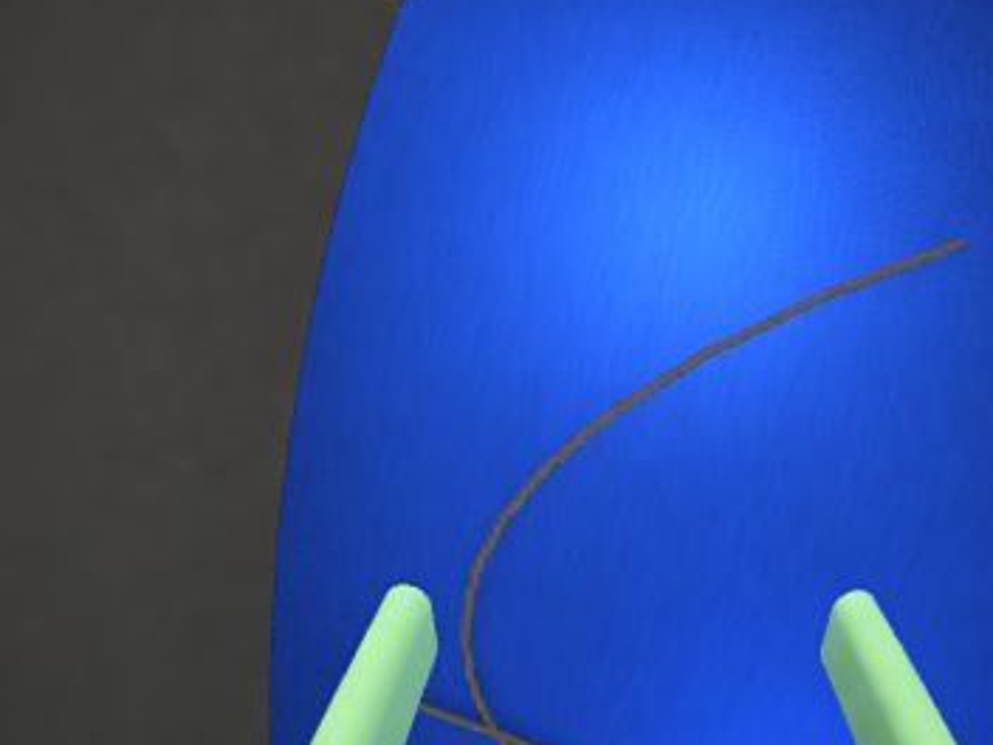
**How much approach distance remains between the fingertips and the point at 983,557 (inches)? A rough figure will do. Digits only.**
3

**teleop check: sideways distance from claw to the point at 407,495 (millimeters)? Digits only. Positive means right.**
-91

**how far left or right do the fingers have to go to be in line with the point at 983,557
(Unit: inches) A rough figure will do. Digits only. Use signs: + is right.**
+6

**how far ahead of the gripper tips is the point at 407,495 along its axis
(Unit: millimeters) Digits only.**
109

